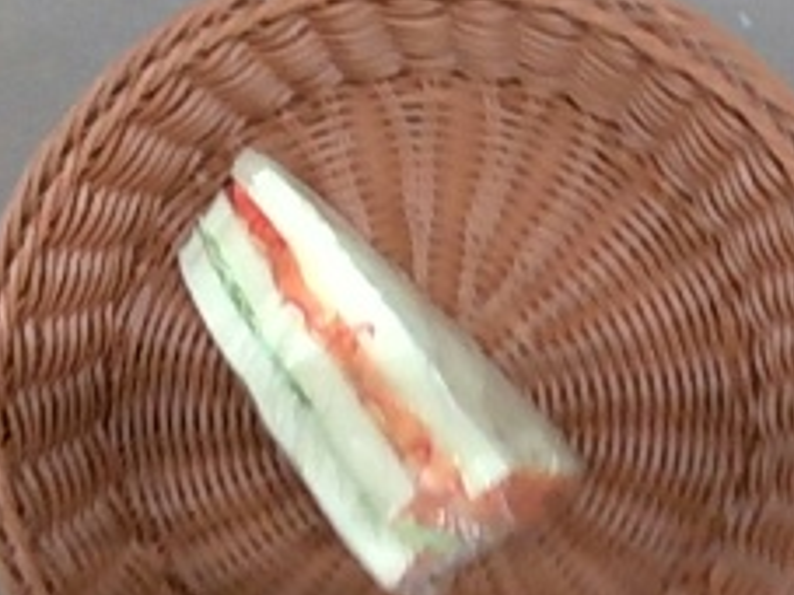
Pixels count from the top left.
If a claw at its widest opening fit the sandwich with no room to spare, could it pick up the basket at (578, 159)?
no
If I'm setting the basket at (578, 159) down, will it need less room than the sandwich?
no
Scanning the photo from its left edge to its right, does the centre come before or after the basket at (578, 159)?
before
